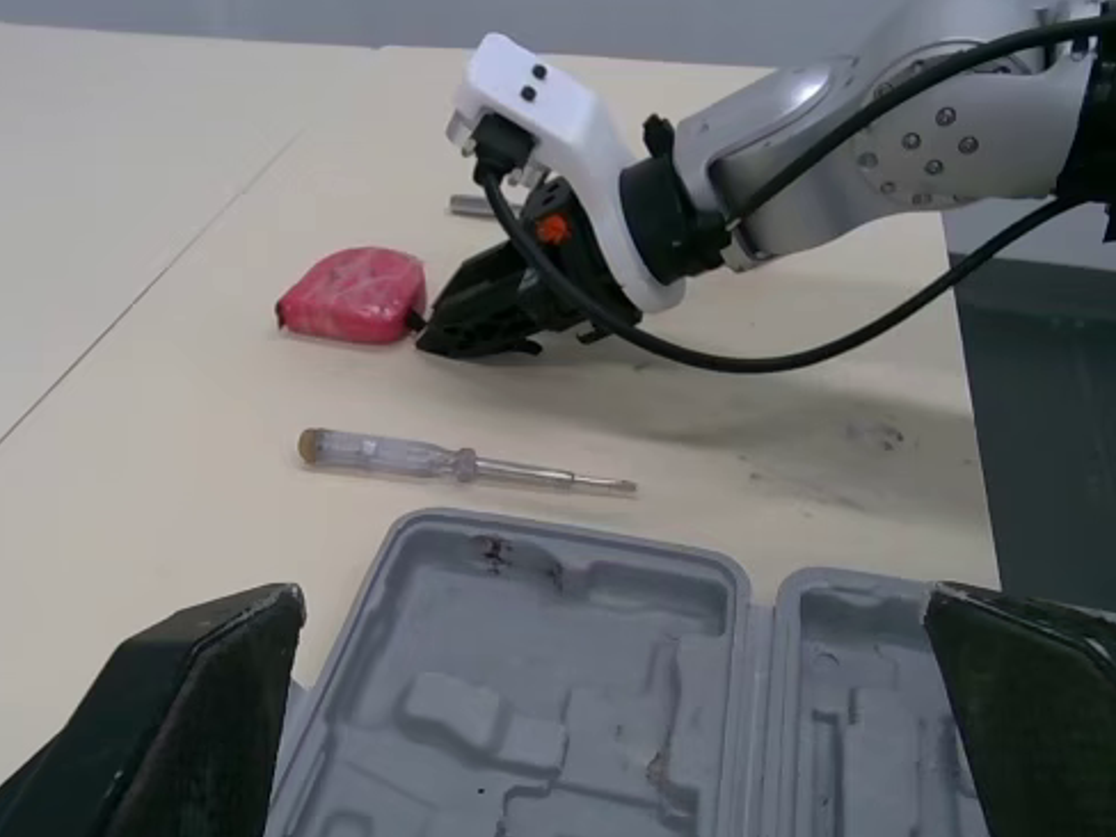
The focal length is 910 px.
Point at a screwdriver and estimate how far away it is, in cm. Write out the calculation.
Location: (323, 449)
Opposite edges: (298, 445), (630, 481)
Size in pixels = √((630 - 298)² + (481 - 445)²) = 334 px
Physical size ≈ 12.8 cm
Distance from the camera = focal length · physical size / size in pixels = 910 · 12.8 / 334 = 34.9 cm
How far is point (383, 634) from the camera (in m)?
0.284
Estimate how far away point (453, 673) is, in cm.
27.5
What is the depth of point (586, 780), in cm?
25.0
